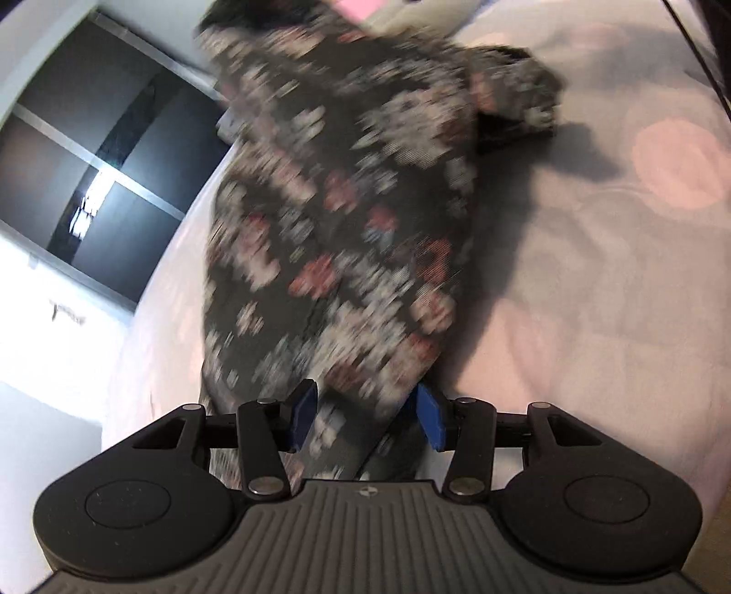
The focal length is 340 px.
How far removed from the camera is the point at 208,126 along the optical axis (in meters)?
2.034

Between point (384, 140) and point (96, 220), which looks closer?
point (384, 140)

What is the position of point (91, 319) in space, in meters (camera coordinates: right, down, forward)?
(-1.961, 0.109, 1.853)

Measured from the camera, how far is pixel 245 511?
52 millimetres

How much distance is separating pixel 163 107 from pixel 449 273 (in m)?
2.611

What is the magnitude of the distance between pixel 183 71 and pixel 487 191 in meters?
2.674

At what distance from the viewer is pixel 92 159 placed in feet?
5.251

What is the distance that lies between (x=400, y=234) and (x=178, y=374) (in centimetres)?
40.7

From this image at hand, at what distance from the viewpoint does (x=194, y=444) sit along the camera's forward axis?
0.235 feet

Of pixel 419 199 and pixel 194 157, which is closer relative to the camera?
pixel 419 199

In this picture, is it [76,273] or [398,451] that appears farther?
[76,273]

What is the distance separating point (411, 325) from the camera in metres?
0.143

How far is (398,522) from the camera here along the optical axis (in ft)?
0.165

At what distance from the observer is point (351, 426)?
14.6 cm

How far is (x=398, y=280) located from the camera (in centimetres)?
14.8

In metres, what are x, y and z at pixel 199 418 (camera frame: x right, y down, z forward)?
(-0.047, 0.032, 0.085)

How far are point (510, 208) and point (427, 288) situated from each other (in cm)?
7.2

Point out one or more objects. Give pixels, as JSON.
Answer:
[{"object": "bed", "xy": [616, 320]}, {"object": "floral garment", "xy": [346, 219]}]
